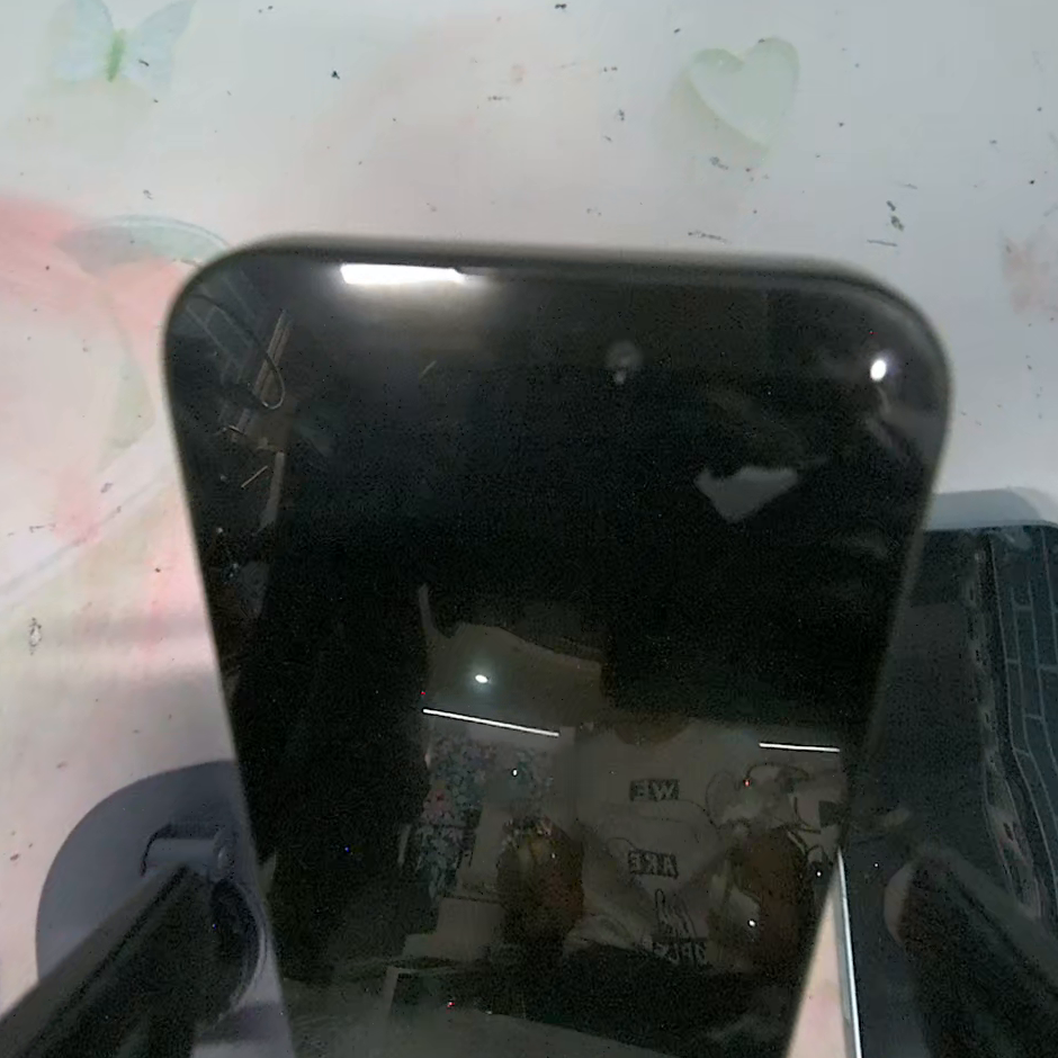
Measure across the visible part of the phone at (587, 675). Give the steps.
Physical size ≈ 6.8 cm
Edge pixels: (220, 668), (878, 681)
Size in pixels = √((878 - 220)² + (681 - 668)²) = 658 px
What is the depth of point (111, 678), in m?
0.21
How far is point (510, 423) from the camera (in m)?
0.07
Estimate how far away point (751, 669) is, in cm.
7.7
